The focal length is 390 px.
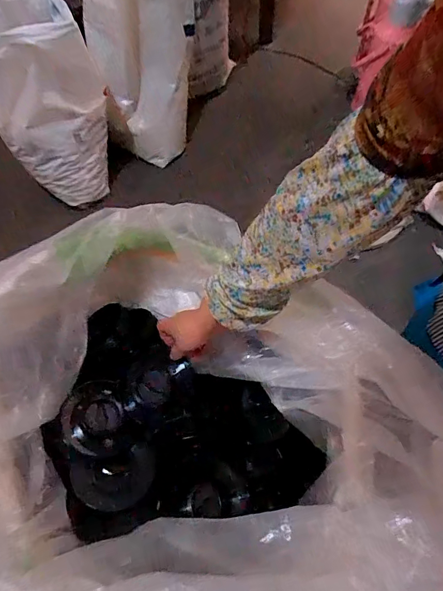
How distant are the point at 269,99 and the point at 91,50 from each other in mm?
1019

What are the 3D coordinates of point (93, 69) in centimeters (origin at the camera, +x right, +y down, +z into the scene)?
(-44.1, -76.0, 140.4)

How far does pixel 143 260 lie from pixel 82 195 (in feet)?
3.161

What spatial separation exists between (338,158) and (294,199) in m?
0.061

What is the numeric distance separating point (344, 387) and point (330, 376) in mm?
23

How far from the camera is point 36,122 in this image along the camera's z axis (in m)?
1.293

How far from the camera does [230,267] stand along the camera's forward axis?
47.4cm

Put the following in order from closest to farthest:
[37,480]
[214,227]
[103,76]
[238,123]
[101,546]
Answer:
[101,546] < [37,480] < [214,227] < [103,76] < [238,123]

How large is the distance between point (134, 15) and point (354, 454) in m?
1.602

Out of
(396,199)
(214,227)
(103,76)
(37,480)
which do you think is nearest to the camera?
(396,199)

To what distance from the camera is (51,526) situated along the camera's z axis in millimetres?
499

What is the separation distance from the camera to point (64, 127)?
4.375 ft

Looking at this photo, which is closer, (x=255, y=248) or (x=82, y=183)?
(x=255, y=248)

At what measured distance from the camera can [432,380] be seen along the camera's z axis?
50.5 centimetres

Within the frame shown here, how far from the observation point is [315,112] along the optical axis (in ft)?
7.177

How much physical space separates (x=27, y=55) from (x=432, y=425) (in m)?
1.366

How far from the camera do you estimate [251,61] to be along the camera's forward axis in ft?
6.444

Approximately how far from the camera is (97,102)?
1.446 metres

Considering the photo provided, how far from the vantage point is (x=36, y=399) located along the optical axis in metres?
0.539

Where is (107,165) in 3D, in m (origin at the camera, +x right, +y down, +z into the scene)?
(-0.437, -0.482, 1.531)

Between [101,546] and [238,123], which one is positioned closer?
[101,546]

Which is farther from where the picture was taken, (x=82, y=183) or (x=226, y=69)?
(x=226, y=69)

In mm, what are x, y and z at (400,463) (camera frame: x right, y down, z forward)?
(225, 215, 488)
